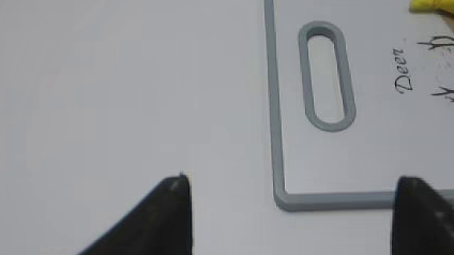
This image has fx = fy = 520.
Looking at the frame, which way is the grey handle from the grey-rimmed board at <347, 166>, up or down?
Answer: up
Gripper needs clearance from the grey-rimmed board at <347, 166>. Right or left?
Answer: left
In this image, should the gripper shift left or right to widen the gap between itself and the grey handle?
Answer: left
